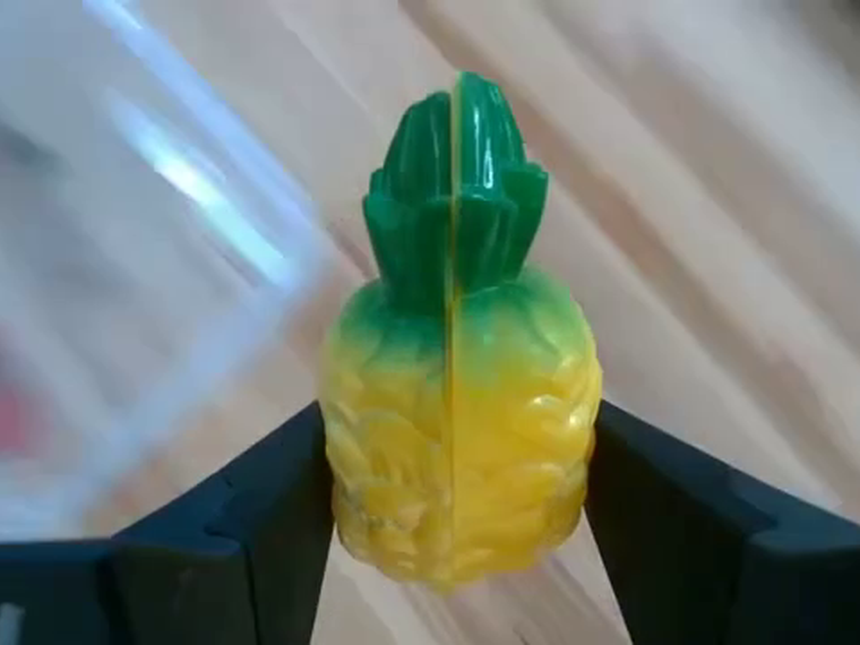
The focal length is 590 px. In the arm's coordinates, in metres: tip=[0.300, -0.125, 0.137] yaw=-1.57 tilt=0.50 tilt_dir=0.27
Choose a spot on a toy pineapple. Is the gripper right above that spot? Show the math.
Toy pineapple: pixel (455, 359)
Spot straight below the gripper: (460, 425)
Error right in the picture ≈ 0.001 m
Error up in the picture ≈ 0.010 m
Picture right, in the arm's axes = (cos(yaw), sin(yaw)) = (cos(-1.57), sin(-1.57)) = (0.001, -1.000)
Picture up, in the arm's axes = (-sin(yaw), cos(yaw)) = (1.000, 0.001)
Move = error right × picture right + error up × picture up = 0.001 × (0.001, -1.000) + 0.010 × (1.000, 0.001) = (0.010, -0.001) m
New position = tip + move = (0.300, -0.125) + (0.010, -0.001) = (0.310, -0.126) m
Distance to move = √(0.010² + (-0.001)²) = 0.010 m
Lined up (within 0.02 m)? 0.010 < 0.02, so yes
